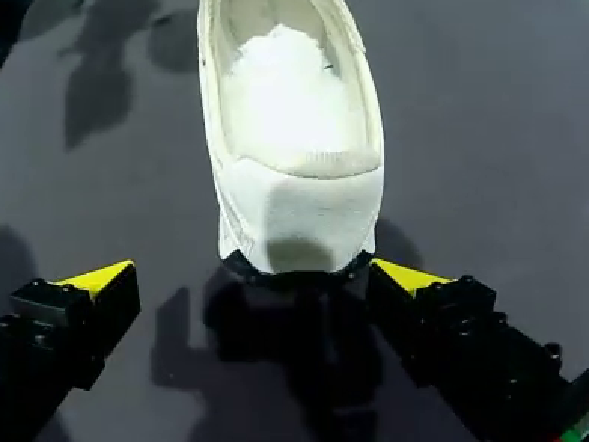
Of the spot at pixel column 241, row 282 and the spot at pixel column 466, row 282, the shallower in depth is the spot at pixel column 466, row 282.
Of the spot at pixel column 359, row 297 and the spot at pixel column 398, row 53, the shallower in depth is the spot at pixel column 359, row 297.
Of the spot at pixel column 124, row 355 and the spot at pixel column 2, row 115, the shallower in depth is the spot at pixel column 124, row 355.
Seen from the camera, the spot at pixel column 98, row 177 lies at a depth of 20.8 centimetres.
